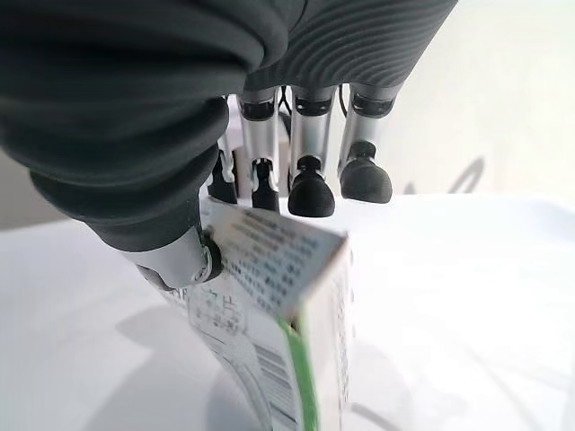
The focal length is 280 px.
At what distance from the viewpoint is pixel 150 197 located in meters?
0.055
